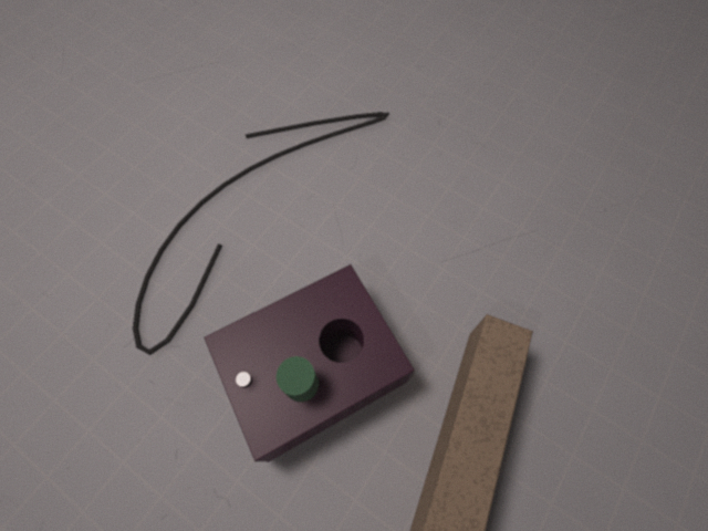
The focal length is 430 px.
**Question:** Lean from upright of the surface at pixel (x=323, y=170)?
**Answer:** 90°

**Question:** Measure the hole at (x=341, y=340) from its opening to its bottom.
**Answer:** 4cm

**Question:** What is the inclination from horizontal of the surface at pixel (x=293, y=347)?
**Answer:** 0°

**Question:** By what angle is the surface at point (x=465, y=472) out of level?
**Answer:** 0°

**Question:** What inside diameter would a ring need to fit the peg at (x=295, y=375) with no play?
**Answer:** 2cm

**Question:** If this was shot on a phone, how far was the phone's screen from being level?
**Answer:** 25°

